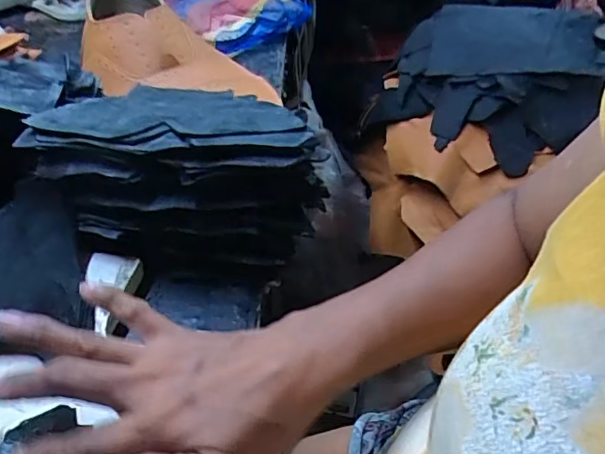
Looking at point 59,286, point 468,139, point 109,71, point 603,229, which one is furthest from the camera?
point 468,139

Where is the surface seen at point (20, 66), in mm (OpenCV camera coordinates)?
(-234, -131, 453)

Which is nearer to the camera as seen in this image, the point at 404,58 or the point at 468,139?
the point at 468,139

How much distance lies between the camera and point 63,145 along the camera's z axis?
38.2 centimetres

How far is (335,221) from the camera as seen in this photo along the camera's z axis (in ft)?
4.532

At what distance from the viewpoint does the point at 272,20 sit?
757mm

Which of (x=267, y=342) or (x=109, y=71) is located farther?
(x=109, y=71)

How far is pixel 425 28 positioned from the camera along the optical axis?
3.561ft

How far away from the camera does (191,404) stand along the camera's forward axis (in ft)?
0.792

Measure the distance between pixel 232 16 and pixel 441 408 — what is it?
0.673 meters

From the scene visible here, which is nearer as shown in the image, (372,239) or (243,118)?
(243,118)

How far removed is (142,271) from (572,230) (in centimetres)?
32.0

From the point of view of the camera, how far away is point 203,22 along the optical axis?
73.5 centimetres

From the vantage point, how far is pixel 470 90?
96.0cm

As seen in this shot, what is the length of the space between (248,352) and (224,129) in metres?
0.171

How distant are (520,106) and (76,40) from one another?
69.1 cm

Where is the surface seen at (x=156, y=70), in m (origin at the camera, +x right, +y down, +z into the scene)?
(-0.160, -0.168, 0.601)

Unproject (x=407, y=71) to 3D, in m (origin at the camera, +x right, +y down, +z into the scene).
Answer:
(0.194, -0.285, 1.043)

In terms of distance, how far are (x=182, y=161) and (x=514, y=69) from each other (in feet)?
2.500

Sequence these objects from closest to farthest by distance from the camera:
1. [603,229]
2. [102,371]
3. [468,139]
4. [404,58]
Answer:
[603,229], [102,371], [468,139], [404,58]

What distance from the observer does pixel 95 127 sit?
0.388 m

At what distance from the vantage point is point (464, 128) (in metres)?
0.966

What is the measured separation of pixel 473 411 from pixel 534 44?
3.105 ft
